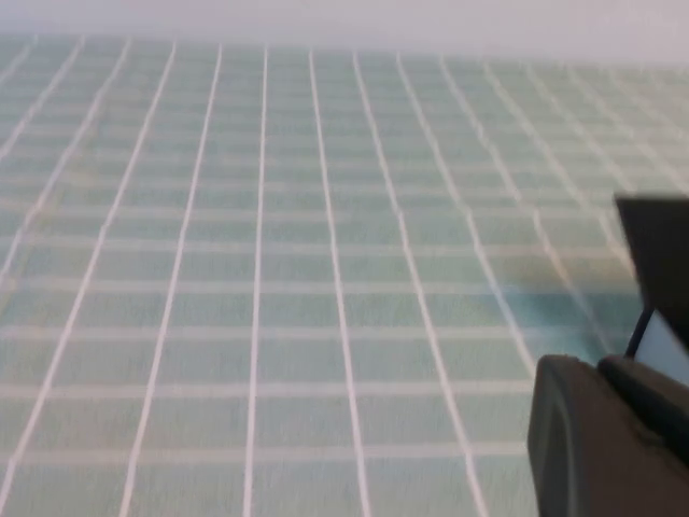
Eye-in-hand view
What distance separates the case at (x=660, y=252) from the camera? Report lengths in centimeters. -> Roughly 33.0 centimeters.
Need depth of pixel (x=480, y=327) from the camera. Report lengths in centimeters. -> Roughly 35.8 centimeters from the viewpoint.
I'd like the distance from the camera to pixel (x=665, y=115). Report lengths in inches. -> It's roughly 25.0 inches from the lens.
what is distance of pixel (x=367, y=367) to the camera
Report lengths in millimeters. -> Maybe 326 millimeters.
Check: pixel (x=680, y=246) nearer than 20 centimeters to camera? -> No.
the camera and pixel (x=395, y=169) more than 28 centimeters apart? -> Yes.
